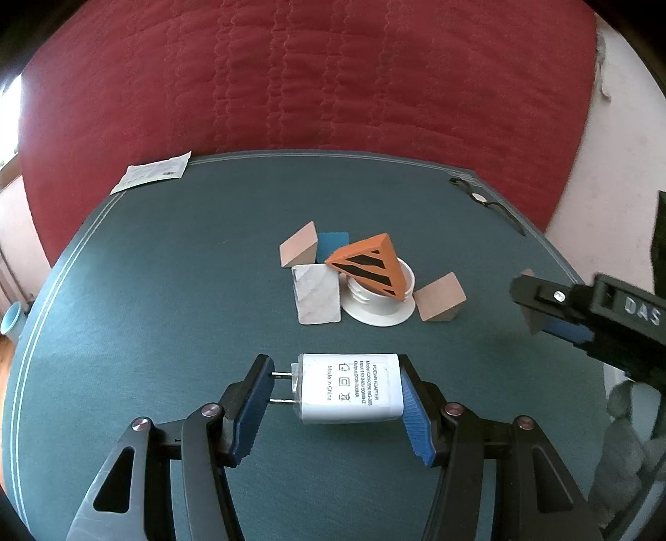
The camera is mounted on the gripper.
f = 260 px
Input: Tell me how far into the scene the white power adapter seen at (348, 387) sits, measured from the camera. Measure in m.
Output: Somewhere near 0.102 meters.
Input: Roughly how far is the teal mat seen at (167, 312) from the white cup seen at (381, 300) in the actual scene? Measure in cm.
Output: Straight line: 16.0 centimeters.
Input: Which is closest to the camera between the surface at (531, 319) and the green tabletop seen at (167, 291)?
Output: Pretty sure it's the surface at (531, 319).
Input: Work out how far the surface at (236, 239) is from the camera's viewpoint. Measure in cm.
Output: Approximately 23.3 centimeters.
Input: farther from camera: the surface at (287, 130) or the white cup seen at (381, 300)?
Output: The surface at (287, 130).
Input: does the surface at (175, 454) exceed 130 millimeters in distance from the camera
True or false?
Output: false
